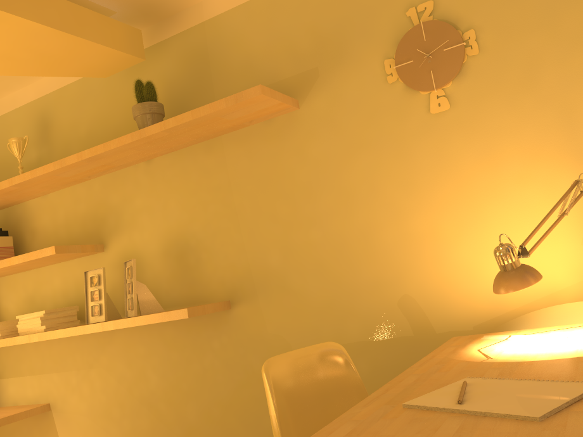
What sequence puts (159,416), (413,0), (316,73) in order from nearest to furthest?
(413,0)
(316,73)
(159,416)

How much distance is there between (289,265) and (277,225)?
18 centimetres

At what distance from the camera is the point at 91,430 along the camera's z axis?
3.02m

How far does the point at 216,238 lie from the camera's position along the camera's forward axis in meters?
2.63

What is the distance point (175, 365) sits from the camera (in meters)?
2.74

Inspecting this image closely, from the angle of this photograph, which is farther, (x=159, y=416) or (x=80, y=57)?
(x=159, y=416)

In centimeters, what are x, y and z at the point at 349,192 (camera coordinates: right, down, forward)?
(24, -11, 230)

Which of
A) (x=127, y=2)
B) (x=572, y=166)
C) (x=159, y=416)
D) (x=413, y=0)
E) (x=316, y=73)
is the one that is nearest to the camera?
(x=572, y=166)

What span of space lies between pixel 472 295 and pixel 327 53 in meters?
1.15

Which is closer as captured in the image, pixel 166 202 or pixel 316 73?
pixel 316 73

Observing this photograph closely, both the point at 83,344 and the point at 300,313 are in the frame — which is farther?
the point at 83,344

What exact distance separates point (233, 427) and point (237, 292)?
62 centimetres

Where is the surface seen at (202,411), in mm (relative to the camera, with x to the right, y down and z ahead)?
(-419, 911, 2655)

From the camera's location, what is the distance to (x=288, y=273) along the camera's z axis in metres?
2.44

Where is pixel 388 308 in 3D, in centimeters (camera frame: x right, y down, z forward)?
(38, 36, 221)

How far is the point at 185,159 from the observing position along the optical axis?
8.97ft

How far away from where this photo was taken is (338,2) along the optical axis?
235cm

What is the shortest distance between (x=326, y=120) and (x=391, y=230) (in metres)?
0.54

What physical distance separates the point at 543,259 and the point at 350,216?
29.3 inches

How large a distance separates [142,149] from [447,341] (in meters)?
1.62

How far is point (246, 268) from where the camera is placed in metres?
2.55

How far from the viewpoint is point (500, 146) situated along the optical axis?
6.60ft

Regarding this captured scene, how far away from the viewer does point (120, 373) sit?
292 cm
